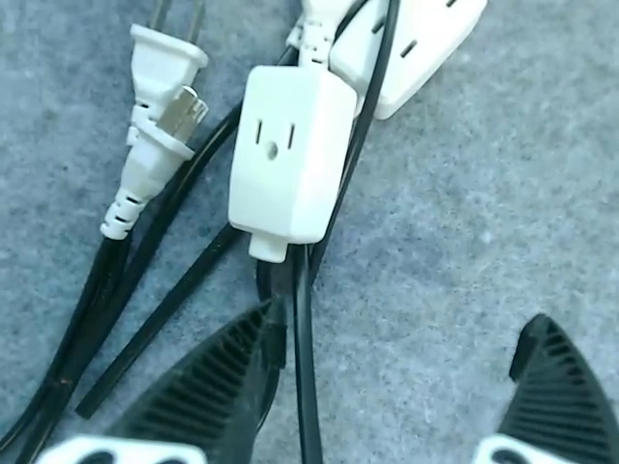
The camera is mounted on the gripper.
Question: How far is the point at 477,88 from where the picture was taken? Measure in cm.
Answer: 15.5 cm

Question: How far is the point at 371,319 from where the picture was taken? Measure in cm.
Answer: 14.6 cm

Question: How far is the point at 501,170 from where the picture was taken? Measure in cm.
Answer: 15.3 cm

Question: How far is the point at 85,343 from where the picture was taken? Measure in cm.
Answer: 14.0 cm

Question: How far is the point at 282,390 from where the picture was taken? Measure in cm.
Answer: 14.4 cm

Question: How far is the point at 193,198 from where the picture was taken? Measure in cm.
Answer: 14.8 cm

